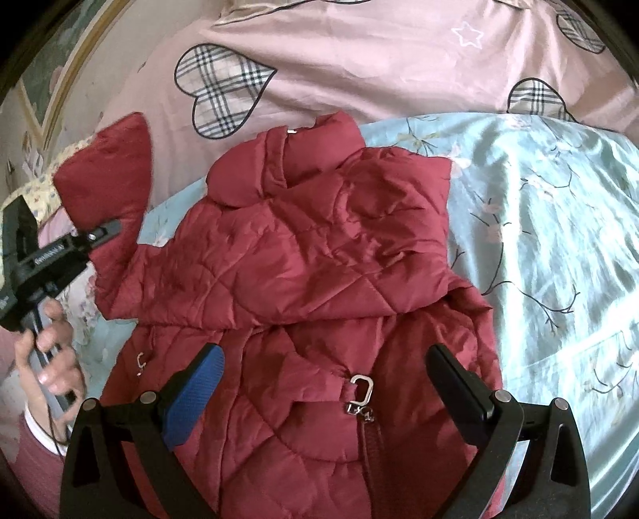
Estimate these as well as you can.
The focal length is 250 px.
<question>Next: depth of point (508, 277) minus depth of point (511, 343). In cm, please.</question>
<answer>2.6 cm</answer>
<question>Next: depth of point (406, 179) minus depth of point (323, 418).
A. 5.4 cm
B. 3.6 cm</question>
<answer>A. 5.4 cm</answer>
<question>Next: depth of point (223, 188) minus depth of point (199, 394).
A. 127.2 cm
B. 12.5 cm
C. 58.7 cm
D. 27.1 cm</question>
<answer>D. 27.1 cm</answer>
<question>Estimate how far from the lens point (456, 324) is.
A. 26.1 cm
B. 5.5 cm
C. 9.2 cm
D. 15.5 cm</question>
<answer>D. 15.5 cm</answer>
